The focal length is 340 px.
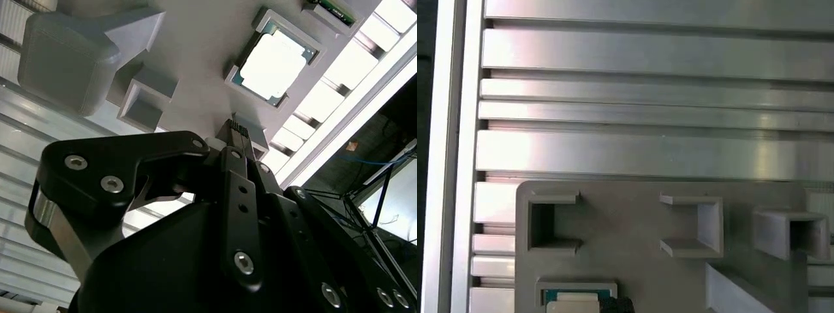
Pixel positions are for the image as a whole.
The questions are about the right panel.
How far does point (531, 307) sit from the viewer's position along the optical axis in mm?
241

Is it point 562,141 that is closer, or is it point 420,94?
point 562,141

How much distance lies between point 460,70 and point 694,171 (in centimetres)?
20.0

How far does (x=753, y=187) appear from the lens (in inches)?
10.28

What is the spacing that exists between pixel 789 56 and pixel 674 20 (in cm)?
9.4

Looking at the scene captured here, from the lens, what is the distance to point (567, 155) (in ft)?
0.843

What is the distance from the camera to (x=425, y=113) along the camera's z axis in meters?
1.072

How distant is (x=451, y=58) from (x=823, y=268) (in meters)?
0.331

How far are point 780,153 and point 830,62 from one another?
83mm

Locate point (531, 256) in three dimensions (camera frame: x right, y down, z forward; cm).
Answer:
(-7.0, 7.4, 24.4)

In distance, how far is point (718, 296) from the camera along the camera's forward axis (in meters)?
0.232

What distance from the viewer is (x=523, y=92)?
258 millimetres

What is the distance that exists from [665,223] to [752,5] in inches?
7.24

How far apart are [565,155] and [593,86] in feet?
0.189

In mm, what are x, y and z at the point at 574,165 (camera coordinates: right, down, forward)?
(-39, 7, 257)

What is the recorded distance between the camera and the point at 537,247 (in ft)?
0.693

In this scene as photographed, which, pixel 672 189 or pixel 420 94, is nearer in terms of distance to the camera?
pixel 672 189

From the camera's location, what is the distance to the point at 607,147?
26.0 centimetres

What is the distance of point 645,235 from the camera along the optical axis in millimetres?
251

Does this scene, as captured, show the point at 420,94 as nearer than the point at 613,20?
No

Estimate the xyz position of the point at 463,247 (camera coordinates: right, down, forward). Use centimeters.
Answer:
(-12.3, 6.9, 24.6)

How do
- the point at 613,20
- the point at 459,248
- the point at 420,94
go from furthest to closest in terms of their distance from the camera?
the point at 420,94 → the point at 613,20 → the point at 459,248

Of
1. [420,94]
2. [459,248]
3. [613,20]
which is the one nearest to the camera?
[459,248]
